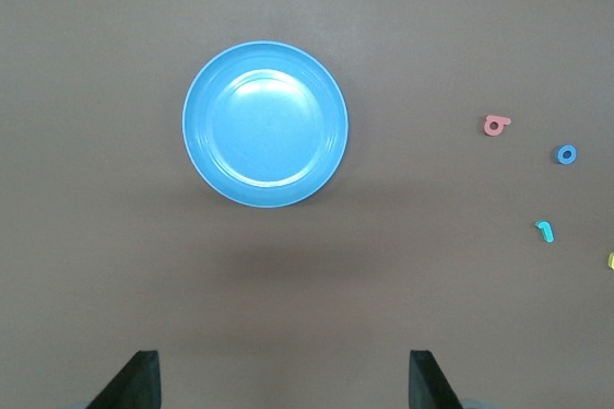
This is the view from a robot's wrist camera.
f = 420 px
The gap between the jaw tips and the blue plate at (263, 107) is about 39.7 cm.
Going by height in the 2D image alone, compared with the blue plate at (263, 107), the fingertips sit lower.
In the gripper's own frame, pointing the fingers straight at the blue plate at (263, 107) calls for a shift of 5.0 cm left and 14.3 cm up.
